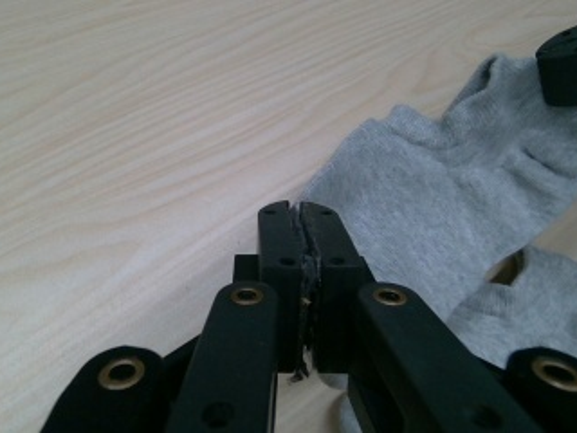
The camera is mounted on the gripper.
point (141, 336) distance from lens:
155 mm
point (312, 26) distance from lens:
300 mm
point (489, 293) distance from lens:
179 mm
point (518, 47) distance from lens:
316 mm
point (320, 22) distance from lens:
304 mm
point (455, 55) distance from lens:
300 mm
